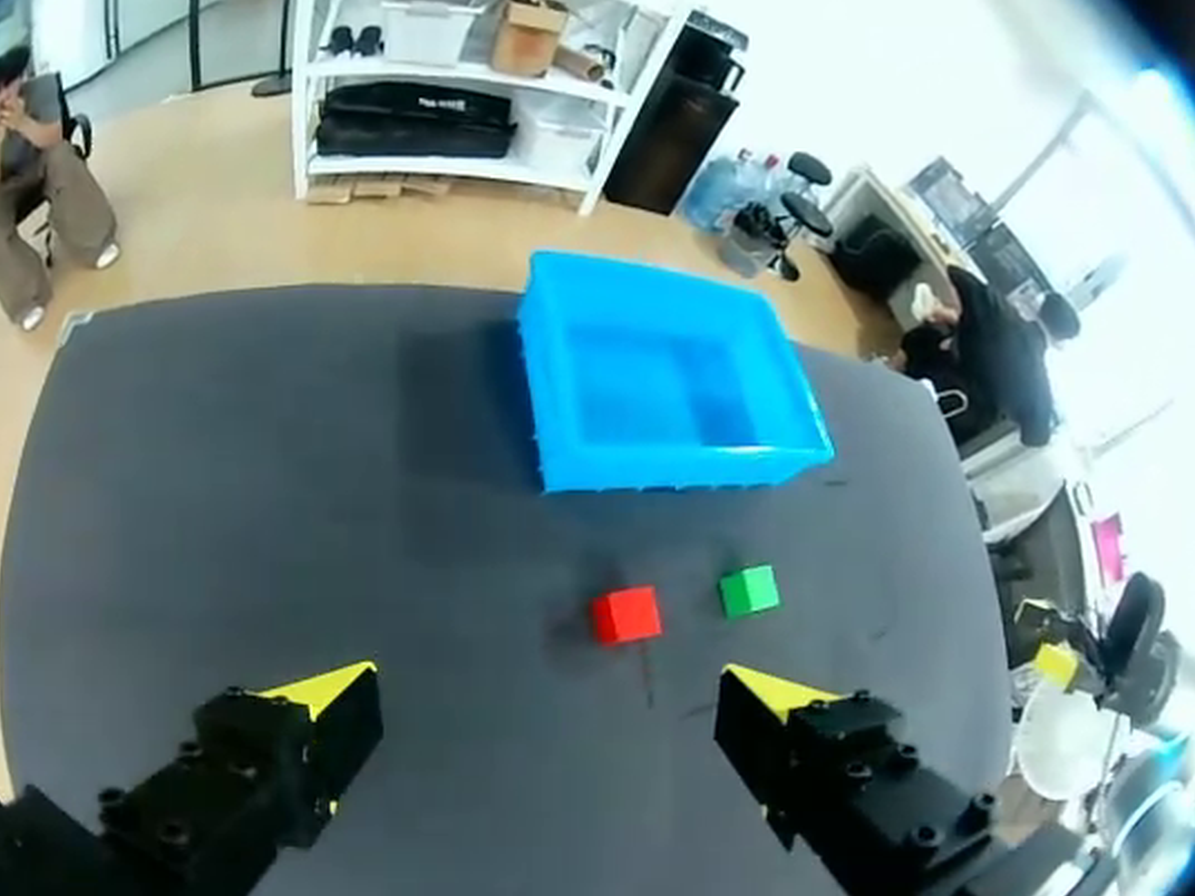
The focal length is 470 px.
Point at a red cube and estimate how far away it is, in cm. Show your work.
Location: (627, 616)
Edges: (618, 588), (631, 643)
Size in pixels = sqrt((631 - 618)^2 + (643 - 588)^2) = 57 px
Real size ≈ 3.3 cm
Distance = focal length * real size / size in pixels = 470 * 3.3 / 57 = 27.2 cm
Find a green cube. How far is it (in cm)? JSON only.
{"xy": [750, 591], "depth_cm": 29.8}
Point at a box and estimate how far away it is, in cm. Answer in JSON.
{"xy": [674, 455], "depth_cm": 26.9}
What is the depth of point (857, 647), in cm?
34.7
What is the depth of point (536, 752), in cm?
24.8
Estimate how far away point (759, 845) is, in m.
0.256
